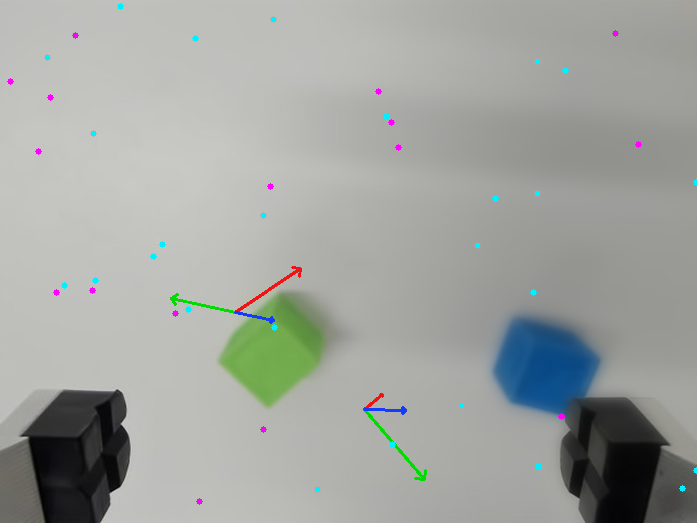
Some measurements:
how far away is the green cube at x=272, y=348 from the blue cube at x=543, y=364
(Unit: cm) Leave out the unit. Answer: 20.3
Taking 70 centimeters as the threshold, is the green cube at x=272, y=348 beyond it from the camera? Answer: Nope
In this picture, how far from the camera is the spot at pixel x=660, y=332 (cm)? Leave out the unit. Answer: 46.5
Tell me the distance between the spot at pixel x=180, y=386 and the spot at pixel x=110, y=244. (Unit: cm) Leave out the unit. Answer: 13.1
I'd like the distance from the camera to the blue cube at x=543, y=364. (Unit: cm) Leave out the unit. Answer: 41.5
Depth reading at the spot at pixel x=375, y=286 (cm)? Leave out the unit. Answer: 45.3
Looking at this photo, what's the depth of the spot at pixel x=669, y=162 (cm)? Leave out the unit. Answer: 43.2
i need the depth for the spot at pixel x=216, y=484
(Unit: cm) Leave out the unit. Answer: 49.4
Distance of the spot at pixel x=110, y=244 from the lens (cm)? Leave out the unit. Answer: 44.2
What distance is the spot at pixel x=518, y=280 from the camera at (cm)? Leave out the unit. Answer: 45.3
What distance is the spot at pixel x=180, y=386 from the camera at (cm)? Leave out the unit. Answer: 47.1
